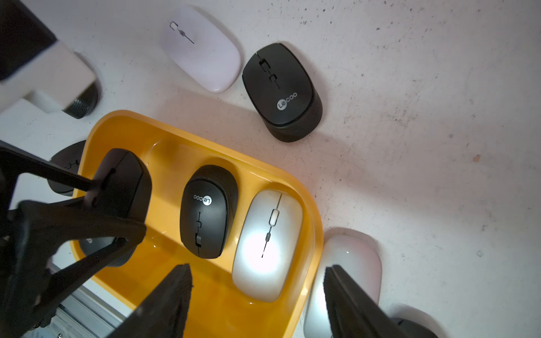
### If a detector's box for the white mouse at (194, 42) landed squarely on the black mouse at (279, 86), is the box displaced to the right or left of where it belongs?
right

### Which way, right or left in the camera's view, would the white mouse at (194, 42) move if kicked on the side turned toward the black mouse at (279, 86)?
left

